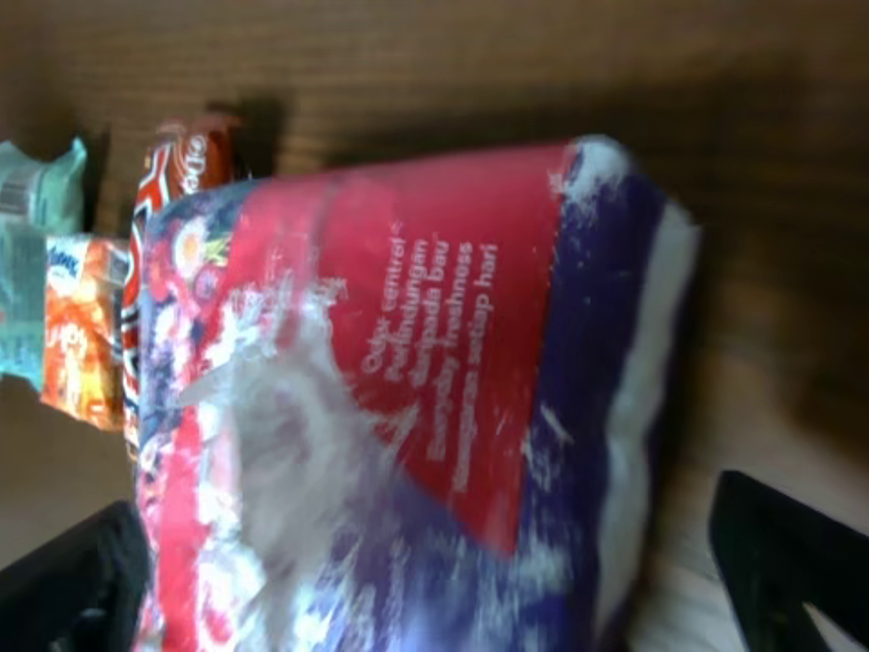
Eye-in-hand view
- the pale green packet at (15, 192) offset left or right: left 17.5 cm
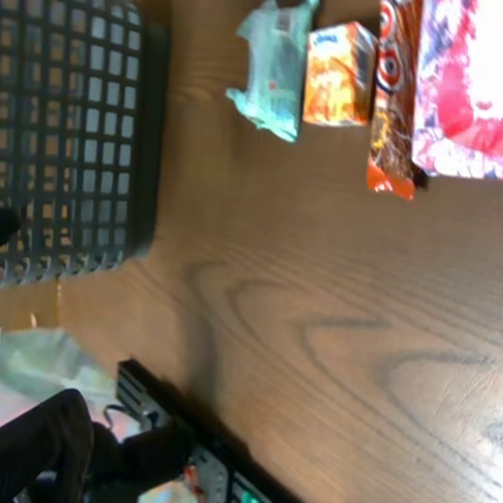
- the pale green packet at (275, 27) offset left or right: left 2.7 cm
